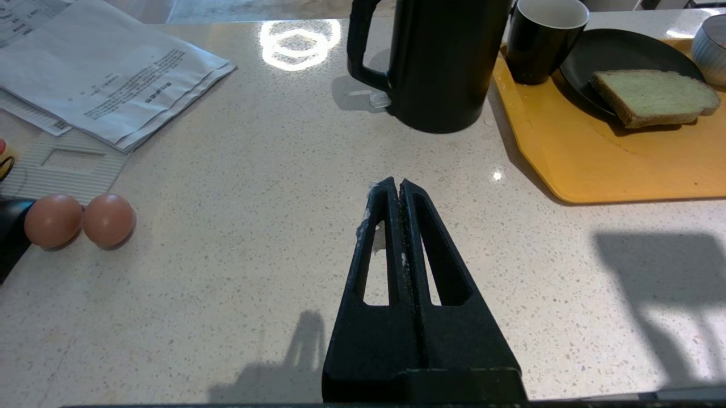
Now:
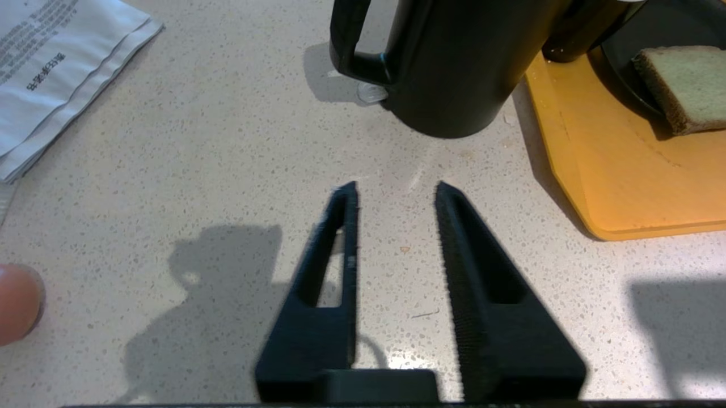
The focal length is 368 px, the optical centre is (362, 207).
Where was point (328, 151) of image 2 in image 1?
[346, 140]
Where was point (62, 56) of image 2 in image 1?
[170, 84]
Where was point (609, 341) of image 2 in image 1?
[578, 280]
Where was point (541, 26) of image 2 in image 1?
[486, 32]
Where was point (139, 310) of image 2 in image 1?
[197, 236]
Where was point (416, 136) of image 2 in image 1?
[413, 132]
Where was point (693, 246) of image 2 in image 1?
[654, 212]
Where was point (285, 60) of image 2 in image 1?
[319, 85]
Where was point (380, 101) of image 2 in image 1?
[385, 107]
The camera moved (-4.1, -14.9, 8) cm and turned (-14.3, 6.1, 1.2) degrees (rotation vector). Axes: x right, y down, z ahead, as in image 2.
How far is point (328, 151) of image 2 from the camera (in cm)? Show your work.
Match in image 1: (346, 140)
Lens distortion: small
Without the rotation = (346, 140) rotated by (14.3, -6.1, -1.2) degrees = (301, 38)
Parallax in y = 38 - 151 = -113 px
Pixels from centre = 38 - 207 = -169 px
Depth = (focal length * move down - pixels from centre * move ahead) / parallax = (368 * (-14.9) - (-169) * 8) / (-113) = (-5483.2 - (-1352)) / (-113) = -4131.2 / (-113) = 36.6 cm
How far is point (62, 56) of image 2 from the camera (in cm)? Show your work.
Match in image 1: (170, 84)
Lens distortion: small
Without the rotation = (170, 84) rotated by (14.3, -6.1, -1.2) degrees = (82, -38)
Parallax in y = -38 - 56 = -94 px
Pixels from centre = -38 - 207 = -245 px
Depth = (focal length * move down - pixels from centre * move ahead) / parallax = (368 * (-14.9) - (-245) * 8) / (-94) = (-5483.2 - (-1960)) / (-94) = -3523.2 / (-94) = 37.5 cm
